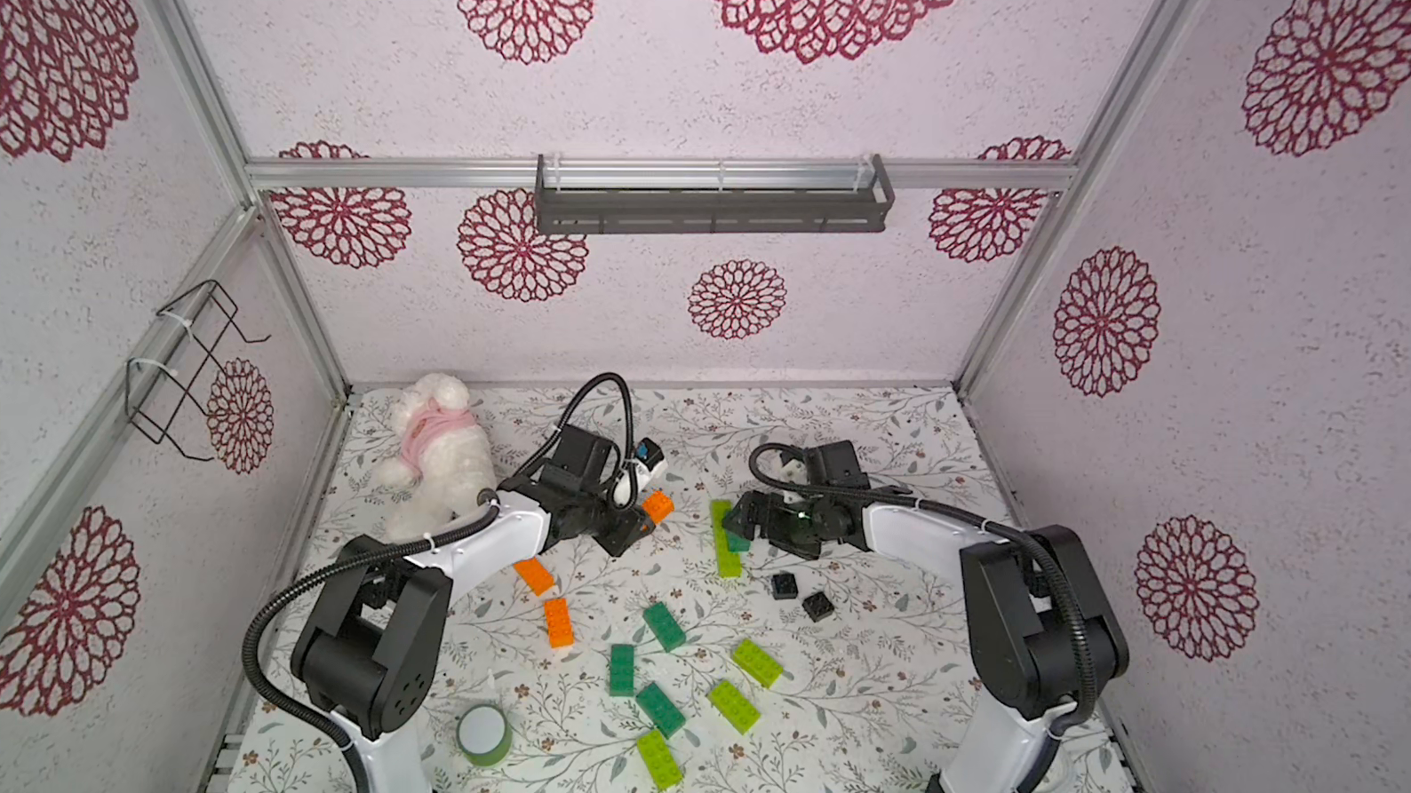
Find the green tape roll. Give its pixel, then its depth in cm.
(483, 731), 80.4 cm
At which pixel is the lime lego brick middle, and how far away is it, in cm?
(752, 659), 89.1 cm
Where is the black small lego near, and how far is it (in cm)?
(818, 606), 94.1 cm
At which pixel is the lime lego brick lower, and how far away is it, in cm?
(737, 708), 84.6 cm
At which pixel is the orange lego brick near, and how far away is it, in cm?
(562, 634), 91.5 cm
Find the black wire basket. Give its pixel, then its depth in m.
(152, 394), 0.736 m
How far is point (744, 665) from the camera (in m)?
0.892
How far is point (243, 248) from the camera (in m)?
0.918
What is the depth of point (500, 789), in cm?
80.7
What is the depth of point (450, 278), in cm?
109.9
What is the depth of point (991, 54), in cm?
84.3
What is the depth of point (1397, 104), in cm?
58.1
